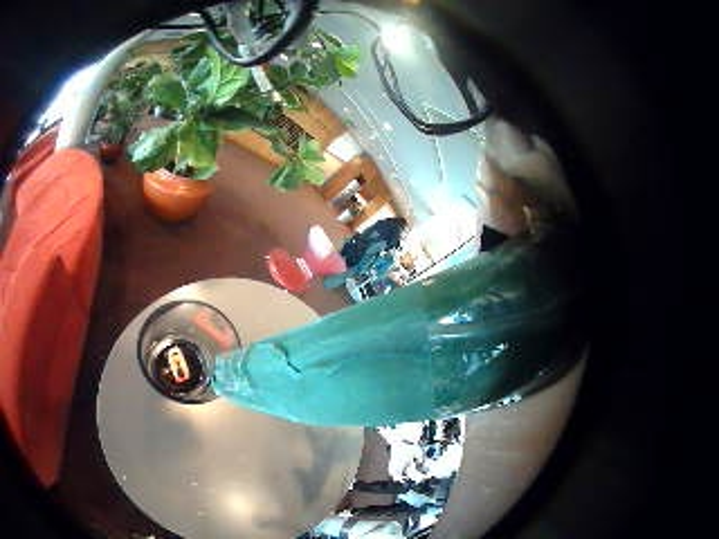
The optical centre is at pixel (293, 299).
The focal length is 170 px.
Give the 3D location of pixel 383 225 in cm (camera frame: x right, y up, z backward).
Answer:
(124.0, 100.3, -200.7)

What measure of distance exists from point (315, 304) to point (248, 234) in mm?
1259

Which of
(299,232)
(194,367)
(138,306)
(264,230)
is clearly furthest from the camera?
(299,232)

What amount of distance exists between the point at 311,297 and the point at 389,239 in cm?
132.9

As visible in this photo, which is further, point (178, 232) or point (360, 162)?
point (360, 162)

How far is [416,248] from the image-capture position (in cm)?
415.1

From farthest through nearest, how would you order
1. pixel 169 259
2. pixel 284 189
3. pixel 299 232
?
pixel 299 232 → pixel 284 189 → pixel 169 259

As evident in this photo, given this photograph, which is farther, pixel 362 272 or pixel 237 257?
pixel 362 272

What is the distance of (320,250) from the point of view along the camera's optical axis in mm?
1365

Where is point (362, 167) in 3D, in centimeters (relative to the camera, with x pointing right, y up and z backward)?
(248.1, 463.3, -464.7)

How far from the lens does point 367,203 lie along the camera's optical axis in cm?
515.5

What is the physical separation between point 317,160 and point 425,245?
4.50m

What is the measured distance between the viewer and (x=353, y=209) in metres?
5.45

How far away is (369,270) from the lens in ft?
8.69

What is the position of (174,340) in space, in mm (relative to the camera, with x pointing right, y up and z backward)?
(-230, -81, -281)

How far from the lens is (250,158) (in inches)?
152.53

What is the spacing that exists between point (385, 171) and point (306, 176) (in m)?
4.99

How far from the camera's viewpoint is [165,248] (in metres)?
1.18

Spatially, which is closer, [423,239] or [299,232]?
[299,232]

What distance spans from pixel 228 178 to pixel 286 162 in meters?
1.73

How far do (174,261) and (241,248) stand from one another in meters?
0.78

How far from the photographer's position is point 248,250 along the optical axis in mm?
1846

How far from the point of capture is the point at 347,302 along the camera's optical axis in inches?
115.62
